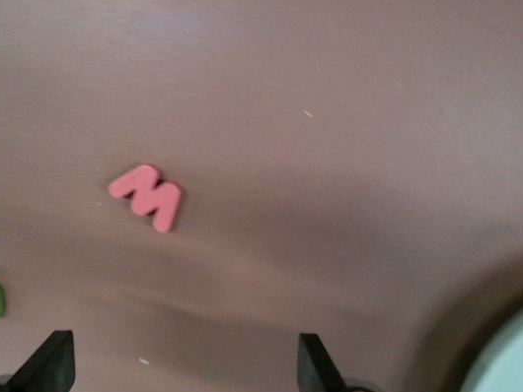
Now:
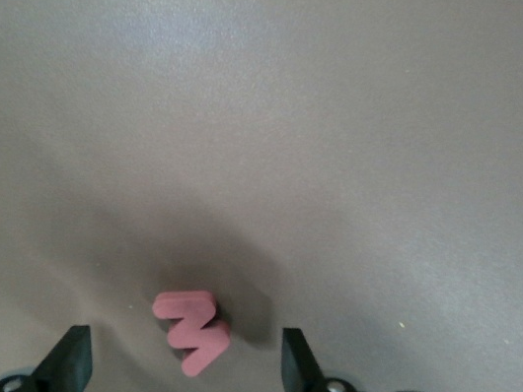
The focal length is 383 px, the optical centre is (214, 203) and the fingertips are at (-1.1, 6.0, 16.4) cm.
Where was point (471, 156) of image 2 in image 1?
out of view
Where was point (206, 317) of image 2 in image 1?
[152, 181]
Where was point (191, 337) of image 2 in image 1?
[149, 201]
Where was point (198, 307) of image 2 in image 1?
[143, 176]
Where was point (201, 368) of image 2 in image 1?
[170, 222]
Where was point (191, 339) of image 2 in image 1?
[150, 202]
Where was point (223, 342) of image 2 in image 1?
[175, 193]
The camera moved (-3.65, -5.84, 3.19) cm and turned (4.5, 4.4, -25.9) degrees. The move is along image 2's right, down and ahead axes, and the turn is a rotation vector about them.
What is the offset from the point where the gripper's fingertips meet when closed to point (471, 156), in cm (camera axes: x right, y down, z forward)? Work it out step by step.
Match in image 1: out of view, so can't triangulate
Estimated depth ≈ 14.8 cm
Right of the camera = (x − centre x) × depth / focal length = (471 − 214) × 14.8 / 383 = 9.9 cm
Down from the camera = (y − centre y) × depth / focal length = (156 − 203) × 14.8 / 383 = -1.8 cm
From the fingertips = (right, down, depth) − fingertips = (9.9, -1.8, 14.8) − (-1.1, 6.0, 16.4) = (11.0, -7.8, -1.6) cm
Would closing now pinch that exact spot? no
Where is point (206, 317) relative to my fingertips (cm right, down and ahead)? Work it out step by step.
Match in image 1: (152, 181)
Lens distortion: small
With the camera's turn undone = (152, 181) rotated by (-4.5, -4.4, 25.9) degrees = (132, 178)
Disparity in y = 178 − 317 = -139 px
Pixels from centre = 178 − 203 = -25 px
Depth = (focal length × move down − pixels from centre × move ahead) / disparity = (383 × (-5.84) − (-25) × 3.19) / (-139) = (-2236.72 − (-79.75)) / (-139) = -2156.97 / (-139) = 15.5 cm
Right of the camera = (x − centre x) × depth / focal length = (206 − 214) × 15.5 / 383 = -0.3 cm
Down from the camera = (y − centre y) × depth / focal length = (317 − 203) × 15.5 / 383 = 4.6 cm
From the fingertips = (right, down, depth) − fingertips = (-0.3, 4.6, 15.5) − (-1.1, 6.0, 16.4) = (0.8, -1.4, -0.9) cm
Would closing now pinch that exact spot? maybe
